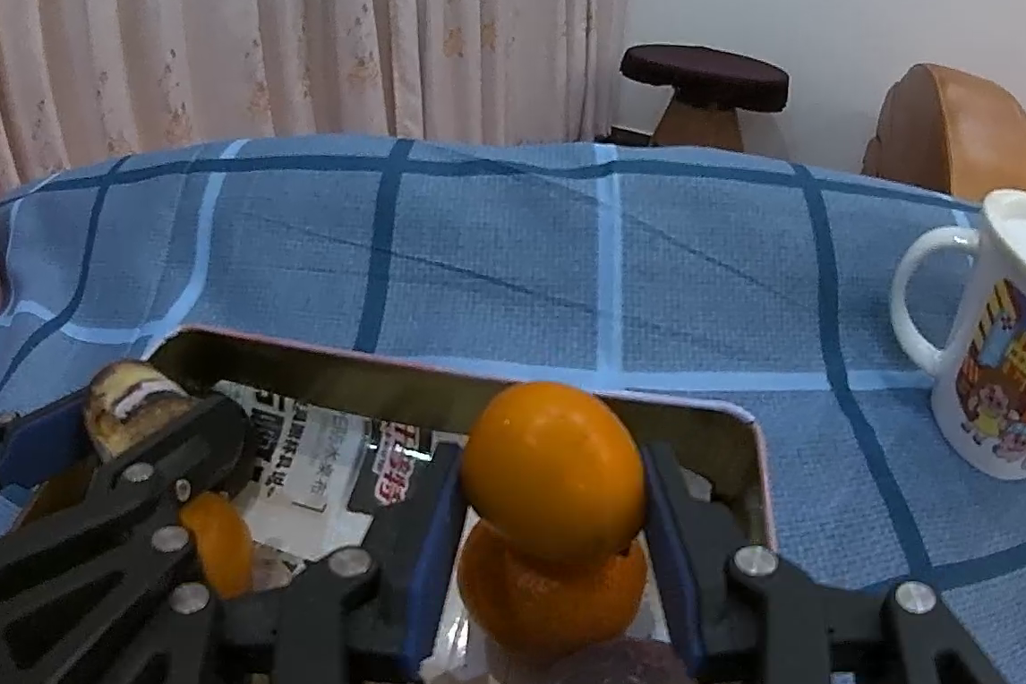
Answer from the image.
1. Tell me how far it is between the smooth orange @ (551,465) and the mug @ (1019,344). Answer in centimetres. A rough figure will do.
Just about 18 cm.
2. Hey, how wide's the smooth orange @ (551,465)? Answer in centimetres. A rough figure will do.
Something like 4 cm.
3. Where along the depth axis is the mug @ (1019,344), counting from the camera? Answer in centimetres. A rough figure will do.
Roughly 14 cm.
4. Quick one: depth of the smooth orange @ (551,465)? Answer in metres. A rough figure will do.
Its depth is about 0.10 m.
